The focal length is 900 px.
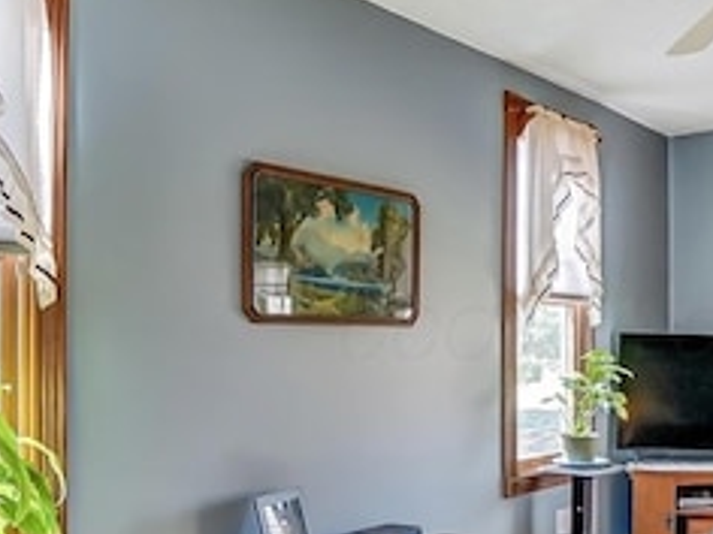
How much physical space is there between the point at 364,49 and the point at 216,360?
4.61 feet

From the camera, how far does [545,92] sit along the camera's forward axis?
4.64 m

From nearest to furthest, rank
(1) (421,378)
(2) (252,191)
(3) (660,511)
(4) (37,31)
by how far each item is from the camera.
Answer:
(4) (37,31)
(2) (252,191)
(1) (421,378)
(3) (660,511)

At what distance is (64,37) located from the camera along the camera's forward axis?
112 inches

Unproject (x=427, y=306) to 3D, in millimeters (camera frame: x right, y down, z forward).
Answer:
(325, 174, 3917)

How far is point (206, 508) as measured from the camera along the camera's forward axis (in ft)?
10.1

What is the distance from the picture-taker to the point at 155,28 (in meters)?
3.06

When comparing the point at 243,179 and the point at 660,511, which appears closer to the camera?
the point at 243,179

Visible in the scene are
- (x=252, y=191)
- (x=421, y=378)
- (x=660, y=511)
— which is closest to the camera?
(x=252, y=191)

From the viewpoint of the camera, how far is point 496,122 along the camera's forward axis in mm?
4328

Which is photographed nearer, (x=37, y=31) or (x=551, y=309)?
(x=37, y=31)

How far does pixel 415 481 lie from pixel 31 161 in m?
1.96

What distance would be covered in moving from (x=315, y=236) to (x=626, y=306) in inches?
95.7

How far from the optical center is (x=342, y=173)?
3601mm

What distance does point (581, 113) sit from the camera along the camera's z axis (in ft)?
16.0

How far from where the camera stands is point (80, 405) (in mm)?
2803

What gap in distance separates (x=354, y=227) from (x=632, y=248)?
2.32 metres

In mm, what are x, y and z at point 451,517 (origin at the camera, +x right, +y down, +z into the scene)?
(432, 1113, 3930)

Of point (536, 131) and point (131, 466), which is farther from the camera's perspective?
point (536, 131)

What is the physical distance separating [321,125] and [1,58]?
1.18 meters

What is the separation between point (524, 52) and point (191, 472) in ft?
7.98

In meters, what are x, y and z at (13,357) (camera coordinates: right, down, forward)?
(-0.92, 0.26, 2.74)

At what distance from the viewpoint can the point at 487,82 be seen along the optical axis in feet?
14.1
